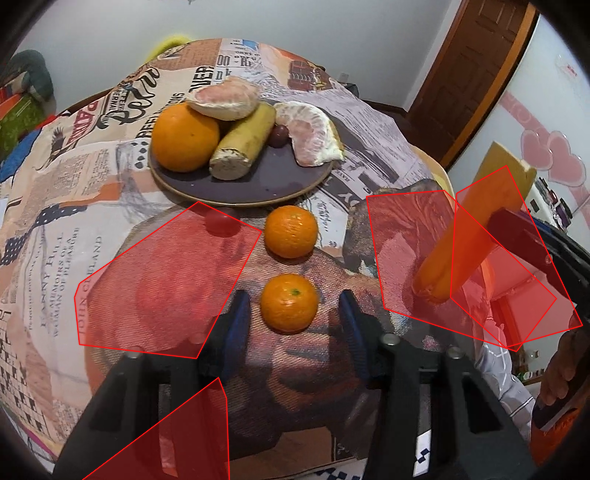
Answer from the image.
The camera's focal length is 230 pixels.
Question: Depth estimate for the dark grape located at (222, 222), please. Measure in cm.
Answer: roughly 15.4 centimeters

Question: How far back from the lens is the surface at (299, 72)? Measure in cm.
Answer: roughly 43.8 centimeters

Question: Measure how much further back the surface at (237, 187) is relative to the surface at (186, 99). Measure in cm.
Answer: roughly 4.8 centimeters

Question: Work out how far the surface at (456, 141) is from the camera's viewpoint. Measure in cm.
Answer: roughly 98.3 centimeters

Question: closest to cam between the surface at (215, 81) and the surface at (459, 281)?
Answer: the surface at (459, 281)

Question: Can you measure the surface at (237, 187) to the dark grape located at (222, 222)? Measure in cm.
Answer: roughly 4.9 centimeters

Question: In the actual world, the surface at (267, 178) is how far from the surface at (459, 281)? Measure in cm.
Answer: roughly 17.6 centimeters

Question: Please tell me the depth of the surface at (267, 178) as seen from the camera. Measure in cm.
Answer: roughly 20.4 centimeters

